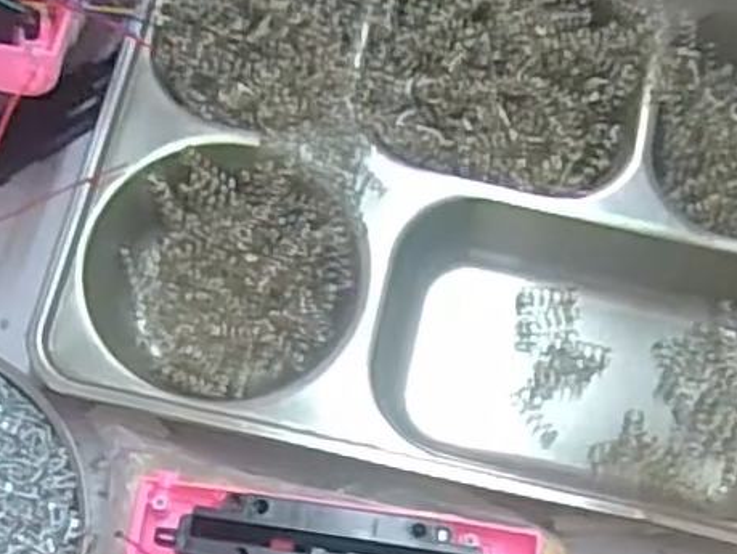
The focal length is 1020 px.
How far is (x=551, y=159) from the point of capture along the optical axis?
397mm

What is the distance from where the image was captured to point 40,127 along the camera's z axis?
411mm

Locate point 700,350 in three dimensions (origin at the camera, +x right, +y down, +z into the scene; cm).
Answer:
(12.7, 2.9, 39.3)

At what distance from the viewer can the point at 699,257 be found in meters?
0.40

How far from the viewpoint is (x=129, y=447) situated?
335 millimetres

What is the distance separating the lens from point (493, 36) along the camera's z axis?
400 millimetres

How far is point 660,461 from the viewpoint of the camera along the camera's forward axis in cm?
37.8

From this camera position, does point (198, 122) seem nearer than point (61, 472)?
No

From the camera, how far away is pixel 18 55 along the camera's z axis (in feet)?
1.07

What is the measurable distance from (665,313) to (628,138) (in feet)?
0.23

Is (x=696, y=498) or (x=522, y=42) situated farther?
(x=522, y=42)

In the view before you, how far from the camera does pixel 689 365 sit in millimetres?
392

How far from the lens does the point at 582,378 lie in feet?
1.28

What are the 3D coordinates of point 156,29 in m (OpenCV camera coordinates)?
(-0.079, -0.091, 0.390)

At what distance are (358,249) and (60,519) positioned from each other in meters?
0.14

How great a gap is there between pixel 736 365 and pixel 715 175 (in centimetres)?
7.4

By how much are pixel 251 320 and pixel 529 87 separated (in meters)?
0.14

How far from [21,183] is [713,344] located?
0.28 m

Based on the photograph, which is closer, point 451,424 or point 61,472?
point 61,472

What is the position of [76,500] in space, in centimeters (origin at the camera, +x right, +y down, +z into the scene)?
(-10.0, 7.6, 33.7)
